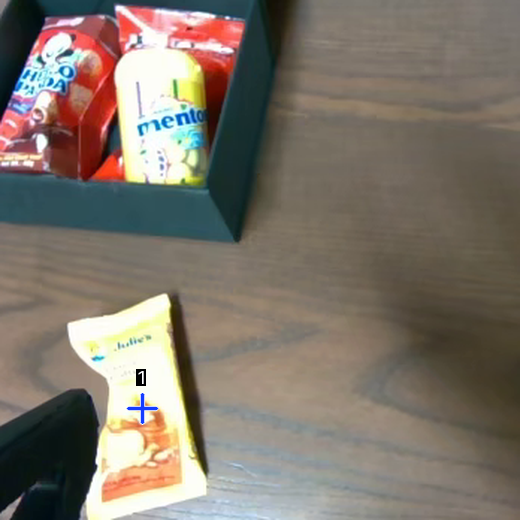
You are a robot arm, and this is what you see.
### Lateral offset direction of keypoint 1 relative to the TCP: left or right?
My answer: left.

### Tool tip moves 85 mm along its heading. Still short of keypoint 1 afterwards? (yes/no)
yes

